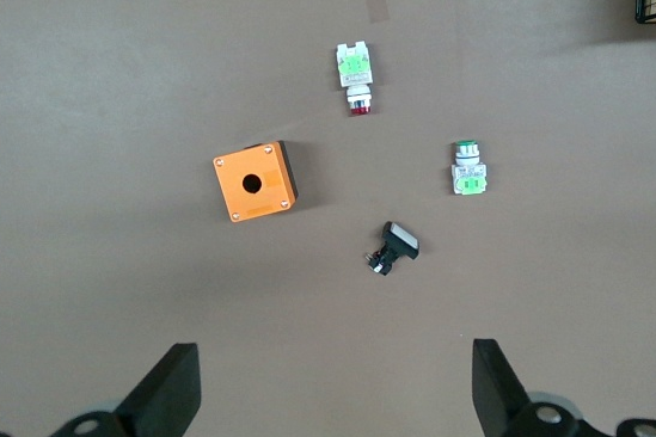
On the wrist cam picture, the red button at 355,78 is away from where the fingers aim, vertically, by 14.4 cm up.
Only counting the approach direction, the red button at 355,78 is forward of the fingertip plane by 39.0 cm.
